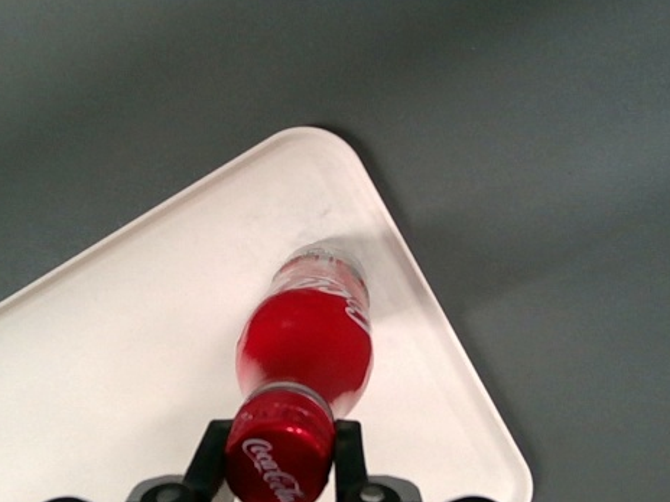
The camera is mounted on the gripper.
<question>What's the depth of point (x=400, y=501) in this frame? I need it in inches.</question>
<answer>4.2 inches, roughly.</answer>
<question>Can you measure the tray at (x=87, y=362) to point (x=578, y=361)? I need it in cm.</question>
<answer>roughly 29.0 centimeters</answer>
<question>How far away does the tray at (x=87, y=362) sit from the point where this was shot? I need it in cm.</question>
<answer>The depth is 33.4 centimeters.</answer>
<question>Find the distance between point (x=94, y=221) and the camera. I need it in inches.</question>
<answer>Maybe 12.6 inches.</answer>
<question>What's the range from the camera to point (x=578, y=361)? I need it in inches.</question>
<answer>It's about 12.5 inches away.</answer>
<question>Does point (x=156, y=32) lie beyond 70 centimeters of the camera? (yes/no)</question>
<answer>no</answer>
